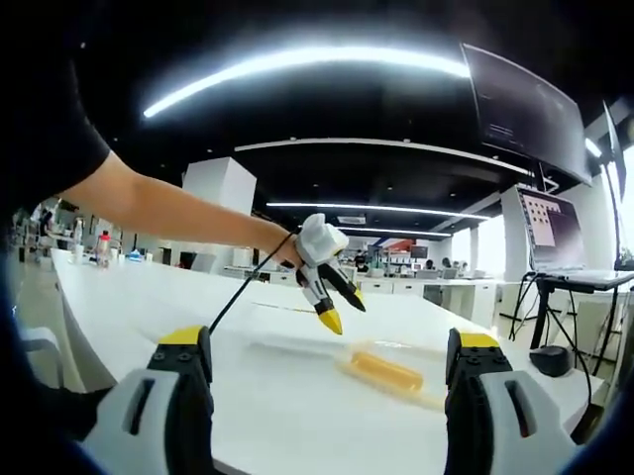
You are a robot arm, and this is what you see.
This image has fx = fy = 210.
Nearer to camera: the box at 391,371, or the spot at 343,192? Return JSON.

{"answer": "box at 391,371"}

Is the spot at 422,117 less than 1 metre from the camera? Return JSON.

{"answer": false}

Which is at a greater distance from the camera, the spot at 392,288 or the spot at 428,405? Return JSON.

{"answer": "spot at 392,288"}

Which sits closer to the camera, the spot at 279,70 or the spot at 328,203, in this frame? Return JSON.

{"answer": "spot at 279,70"}

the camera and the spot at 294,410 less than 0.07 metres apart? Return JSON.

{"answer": false}

